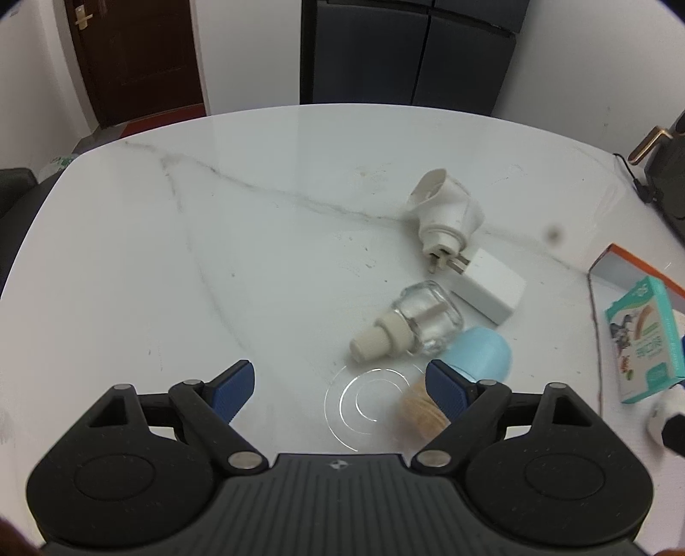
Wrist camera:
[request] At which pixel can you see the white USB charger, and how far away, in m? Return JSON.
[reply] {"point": [492, 291], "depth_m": 0.220}
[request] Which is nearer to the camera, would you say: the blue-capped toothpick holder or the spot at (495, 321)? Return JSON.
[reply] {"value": "blue-capped toothpick holder"}
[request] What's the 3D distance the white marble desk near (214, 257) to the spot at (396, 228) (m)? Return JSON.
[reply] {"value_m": 0.157}
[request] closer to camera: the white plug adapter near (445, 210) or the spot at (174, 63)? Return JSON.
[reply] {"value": "white plug adapter near (445, 210)"}
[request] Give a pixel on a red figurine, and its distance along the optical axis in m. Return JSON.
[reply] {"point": null, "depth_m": null}
